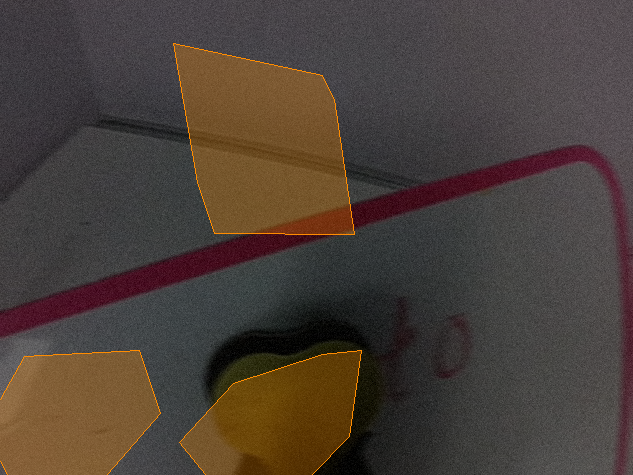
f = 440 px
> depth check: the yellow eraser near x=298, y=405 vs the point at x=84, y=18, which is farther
point at x=84, y=18
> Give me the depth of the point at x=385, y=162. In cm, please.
48.8
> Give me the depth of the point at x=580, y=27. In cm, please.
29.8
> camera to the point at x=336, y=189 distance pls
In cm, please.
45.5
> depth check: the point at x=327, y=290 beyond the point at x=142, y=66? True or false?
False.
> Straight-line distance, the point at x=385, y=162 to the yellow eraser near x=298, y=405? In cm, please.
43.3
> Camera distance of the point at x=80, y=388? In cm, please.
9.7
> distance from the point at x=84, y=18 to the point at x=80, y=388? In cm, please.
58.6
